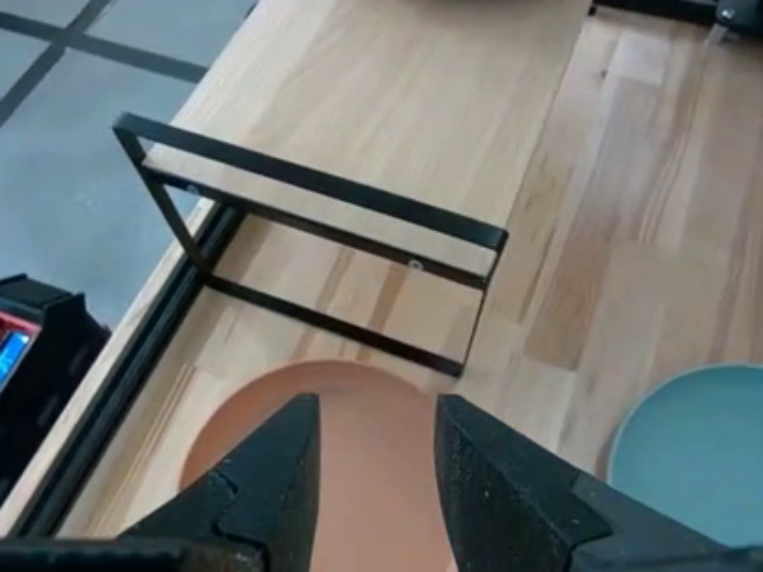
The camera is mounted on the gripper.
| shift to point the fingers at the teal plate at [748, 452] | 251 mm right, 153 mm down. |
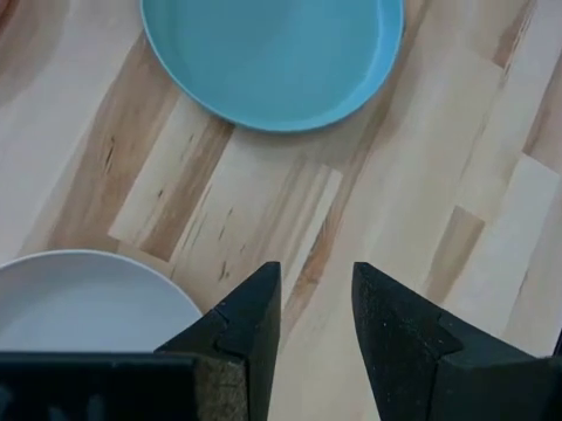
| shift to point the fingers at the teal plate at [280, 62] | 16 mm left, 65 mm up. |
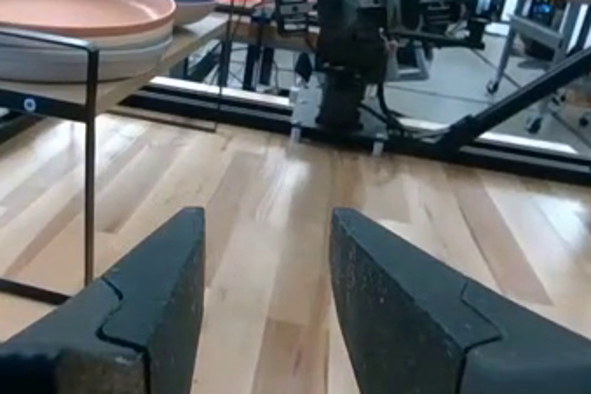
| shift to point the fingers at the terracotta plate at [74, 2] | 132 mm left, 1 mm up. |
